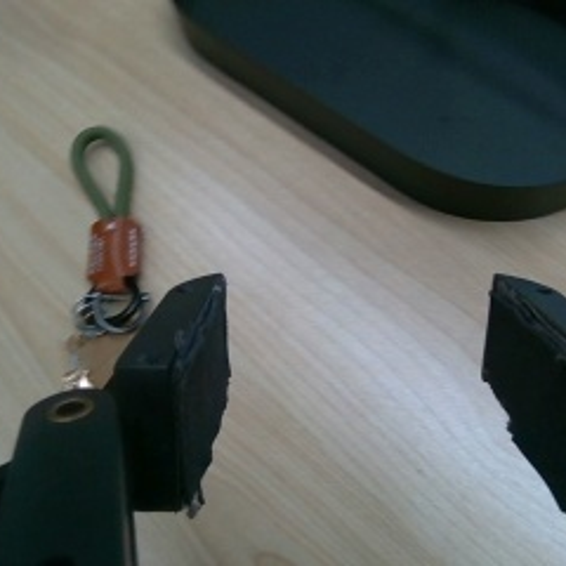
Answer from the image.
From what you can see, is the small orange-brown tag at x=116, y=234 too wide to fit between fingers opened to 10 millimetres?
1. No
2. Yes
2.
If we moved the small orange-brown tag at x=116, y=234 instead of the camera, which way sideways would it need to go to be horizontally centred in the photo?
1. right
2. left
1.
